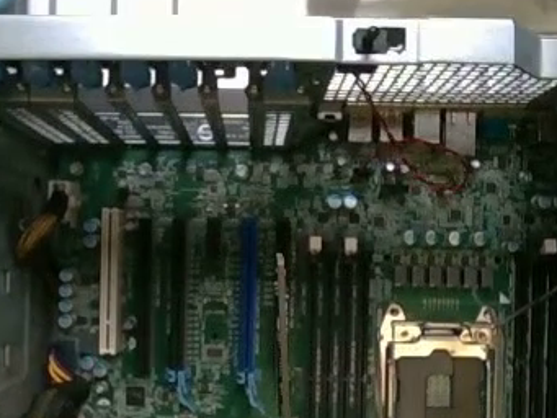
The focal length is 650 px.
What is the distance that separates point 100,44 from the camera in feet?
0.792

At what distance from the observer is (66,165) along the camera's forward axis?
1.275ft

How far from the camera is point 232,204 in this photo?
391 millimetres

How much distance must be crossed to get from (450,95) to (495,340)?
149 millimetres

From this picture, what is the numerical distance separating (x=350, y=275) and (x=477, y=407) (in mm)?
110

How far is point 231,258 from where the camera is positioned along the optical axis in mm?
388

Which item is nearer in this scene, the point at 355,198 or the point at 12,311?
the point at 12,311

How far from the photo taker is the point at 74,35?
24.1cm

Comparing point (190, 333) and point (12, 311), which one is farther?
point (190, 333)

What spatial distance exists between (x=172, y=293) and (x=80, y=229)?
0.068 m

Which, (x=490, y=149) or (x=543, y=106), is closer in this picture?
(x=543, y=106)

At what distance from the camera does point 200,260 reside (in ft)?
1.269

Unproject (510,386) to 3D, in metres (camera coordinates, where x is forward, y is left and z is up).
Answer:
(0.386, -0.140, -0.107)

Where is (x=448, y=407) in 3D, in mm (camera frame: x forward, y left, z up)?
(381, -102, -119)

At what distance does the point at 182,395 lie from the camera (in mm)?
364

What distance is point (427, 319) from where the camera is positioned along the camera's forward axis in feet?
1.272

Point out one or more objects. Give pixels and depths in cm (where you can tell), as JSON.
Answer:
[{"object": "green motherboard", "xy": [211, 343], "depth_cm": 38.3}, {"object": "ram", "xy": [285, 343]}]

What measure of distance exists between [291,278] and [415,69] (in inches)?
6.13
